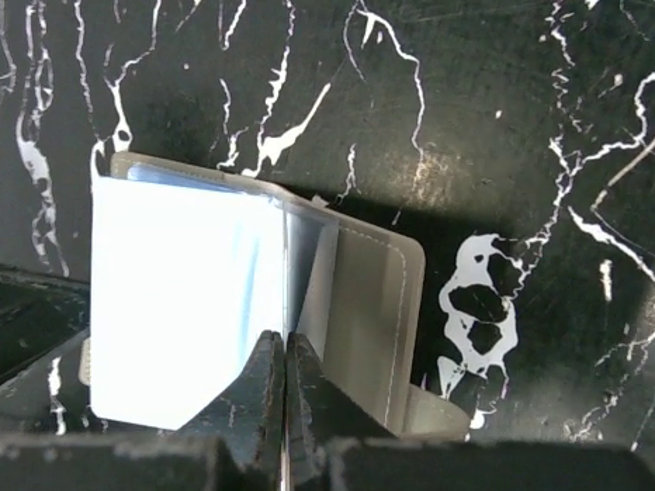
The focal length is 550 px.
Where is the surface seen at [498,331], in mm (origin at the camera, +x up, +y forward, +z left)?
(-26, 169, -52)

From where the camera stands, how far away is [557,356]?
16.2 cm

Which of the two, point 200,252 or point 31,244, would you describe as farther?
point 31,244

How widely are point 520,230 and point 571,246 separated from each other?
0.01m

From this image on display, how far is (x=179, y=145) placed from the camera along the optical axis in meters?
0.22

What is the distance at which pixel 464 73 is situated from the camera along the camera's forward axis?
165 millimetres

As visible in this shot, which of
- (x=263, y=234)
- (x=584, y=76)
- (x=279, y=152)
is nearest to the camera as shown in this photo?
(x=584, y=76)

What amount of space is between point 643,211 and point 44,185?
24.6cm

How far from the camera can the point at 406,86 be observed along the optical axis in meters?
0.17

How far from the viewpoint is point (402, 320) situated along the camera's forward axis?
0.596ft

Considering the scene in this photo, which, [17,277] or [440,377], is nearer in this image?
[440,377]

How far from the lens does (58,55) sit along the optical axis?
0.798 feet

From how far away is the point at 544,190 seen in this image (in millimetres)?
158

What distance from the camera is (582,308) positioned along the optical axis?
0.517 ft

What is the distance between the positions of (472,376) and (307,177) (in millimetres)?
85

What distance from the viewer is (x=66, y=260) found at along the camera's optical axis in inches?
10.18

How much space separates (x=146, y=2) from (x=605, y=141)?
17.2cm

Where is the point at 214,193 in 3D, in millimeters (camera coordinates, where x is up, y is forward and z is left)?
(17, 179, 37)

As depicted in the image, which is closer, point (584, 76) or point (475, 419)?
point (584, 76)

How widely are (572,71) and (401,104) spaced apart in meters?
0.05

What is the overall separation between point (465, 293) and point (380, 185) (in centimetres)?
4.4

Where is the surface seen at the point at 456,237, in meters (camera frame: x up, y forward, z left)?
(0.002, 0.171, -0.039)

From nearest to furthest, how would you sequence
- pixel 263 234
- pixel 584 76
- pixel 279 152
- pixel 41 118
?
pixel 584 76
pixel 263 234
pixel 279 152
pixel 41 118
